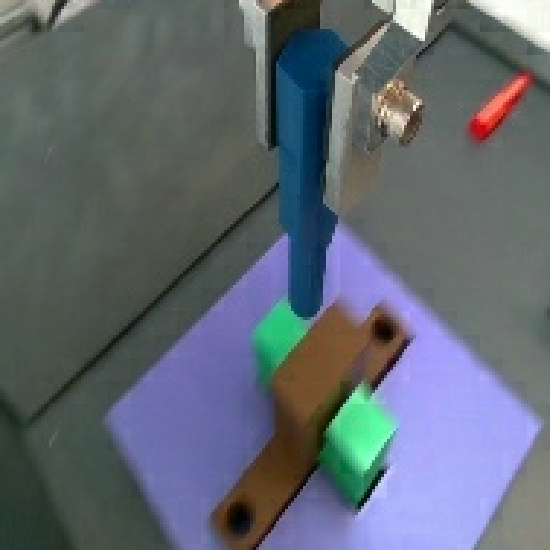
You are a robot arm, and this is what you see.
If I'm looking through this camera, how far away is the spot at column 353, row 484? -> 28.9 centimeters
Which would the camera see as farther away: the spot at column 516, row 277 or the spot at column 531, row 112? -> The spot at column 531, row 112
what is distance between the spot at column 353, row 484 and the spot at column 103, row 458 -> 22.2 centimeters
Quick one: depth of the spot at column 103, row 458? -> 39.4 centimeters
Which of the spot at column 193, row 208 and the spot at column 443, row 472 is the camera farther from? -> The spot at column 193, row 208
